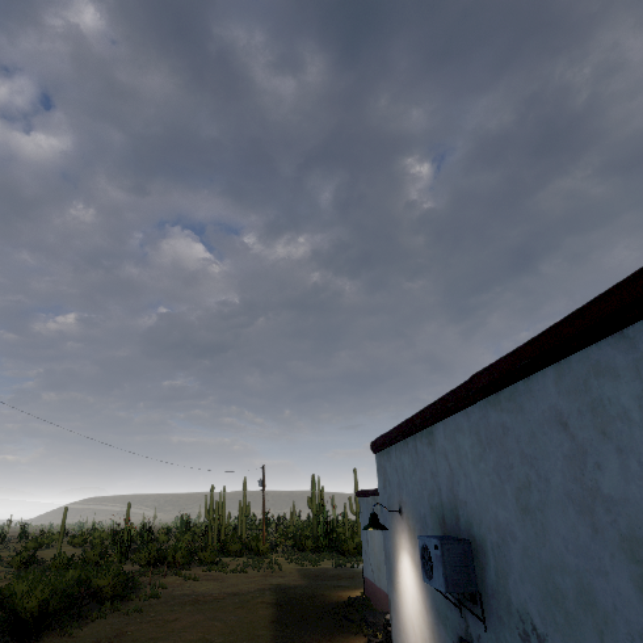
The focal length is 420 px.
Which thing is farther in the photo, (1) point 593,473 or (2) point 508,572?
(2) point 508,572

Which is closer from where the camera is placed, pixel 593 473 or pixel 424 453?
pixel 593 473

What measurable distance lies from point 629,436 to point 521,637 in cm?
252

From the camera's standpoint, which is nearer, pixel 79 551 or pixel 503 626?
pixel 503 626

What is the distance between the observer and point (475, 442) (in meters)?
5.02

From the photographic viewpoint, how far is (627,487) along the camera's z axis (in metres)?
2.95

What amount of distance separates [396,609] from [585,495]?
634 cm

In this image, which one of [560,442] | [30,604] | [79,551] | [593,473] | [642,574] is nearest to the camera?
[642,574]

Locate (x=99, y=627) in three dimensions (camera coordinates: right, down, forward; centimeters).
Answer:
(-805, 1109, 1419)

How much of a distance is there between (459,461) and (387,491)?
12.3ft

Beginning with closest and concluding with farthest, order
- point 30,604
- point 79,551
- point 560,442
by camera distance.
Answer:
point 560,442 → point 30,604 → point 79,551

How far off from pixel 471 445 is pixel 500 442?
665 millimetres

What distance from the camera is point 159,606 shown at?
17.5 metres

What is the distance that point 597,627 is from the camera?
10.4 ft

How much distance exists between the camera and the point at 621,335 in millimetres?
3022

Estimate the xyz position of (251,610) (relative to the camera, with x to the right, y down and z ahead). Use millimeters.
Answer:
(-2779, 11227, 15742)

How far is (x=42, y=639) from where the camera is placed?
42.9 ft

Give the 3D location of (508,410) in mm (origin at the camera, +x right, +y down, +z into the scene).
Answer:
(1837, 907, 4358)

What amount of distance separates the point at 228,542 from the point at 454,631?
121 feet

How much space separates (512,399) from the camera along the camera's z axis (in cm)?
429

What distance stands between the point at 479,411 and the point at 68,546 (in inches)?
3449

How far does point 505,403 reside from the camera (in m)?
4.41

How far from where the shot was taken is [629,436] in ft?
9.66
